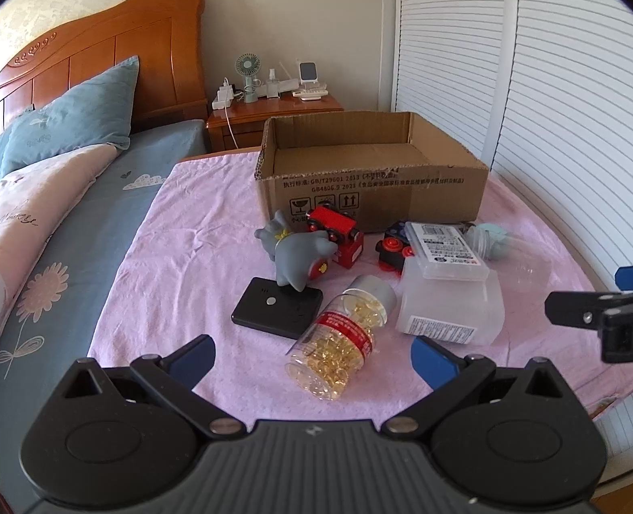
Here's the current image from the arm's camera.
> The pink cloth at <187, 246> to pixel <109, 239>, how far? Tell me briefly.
distance from the pink cloth at <187, 246> to pixel <109, 239> is roughly 29.7 cm
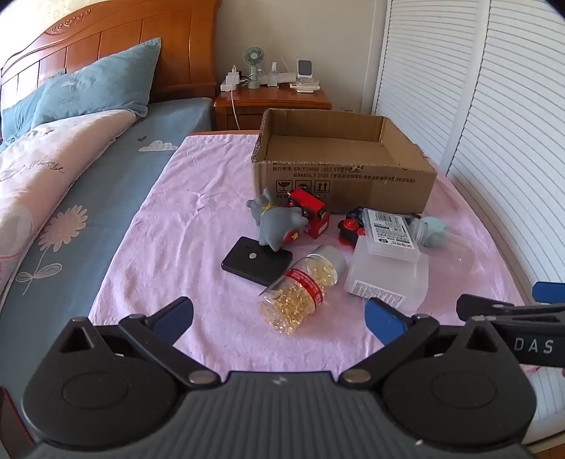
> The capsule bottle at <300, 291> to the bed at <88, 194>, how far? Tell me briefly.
distance from the capsule bottle at <300, 291> to the bed at <88, 194> is roughly 60.3 cm
